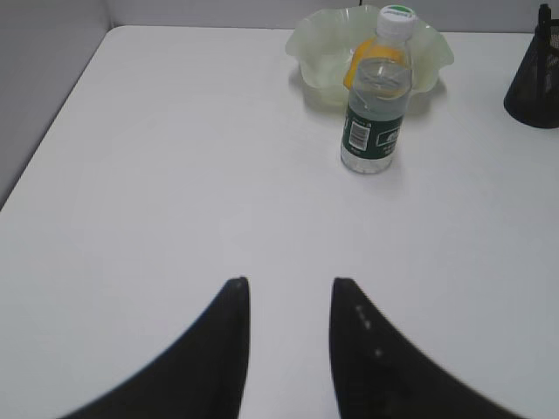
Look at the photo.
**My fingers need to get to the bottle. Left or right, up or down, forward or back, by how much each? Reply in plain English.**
Estimate: 9 centimetres to the right, 3 centimetres up and 31 centimetres forward.

